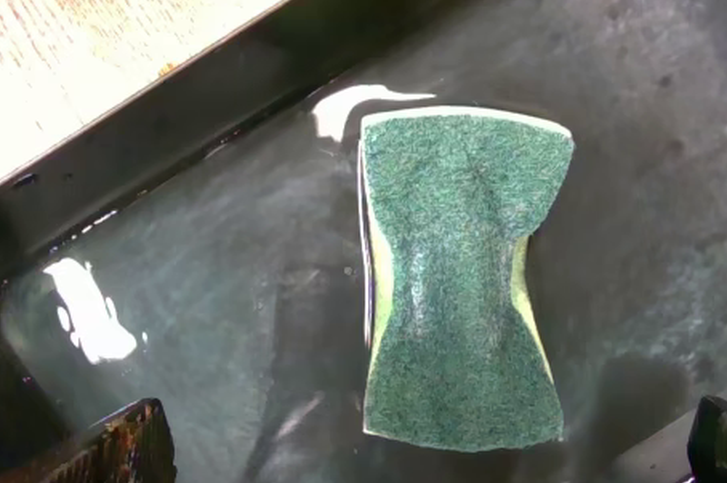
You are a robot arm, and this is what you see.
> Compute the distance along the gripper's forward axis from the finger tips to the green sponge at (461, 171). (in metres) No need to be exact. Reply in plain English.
Along the gripper's pointing direction, the green sponge at (461, 171) lies ahead of the fingertips by 0.05 m.
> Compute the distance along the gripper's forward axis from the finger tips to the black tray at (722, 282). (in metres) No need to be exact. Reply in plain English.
Along the gripper's pointing direction, the black tray at (722, 282) lies ahead of the fingertips by 0.07 m.
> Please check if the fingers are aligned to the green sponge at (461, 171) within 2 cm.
no
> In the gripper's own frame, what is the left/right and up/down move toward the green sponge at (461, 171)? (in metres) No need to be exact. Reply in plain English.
Aligning the claw with the green sponge at (461, 171) in the gripper's own frame takes 0.01 m to the right and 0.03 m up.
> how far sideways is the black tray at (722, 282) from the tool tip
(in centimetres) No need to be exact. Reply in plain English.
The side-to-side move that centers the gripper on the black tray at (722, 282) is 9 cm to the right.
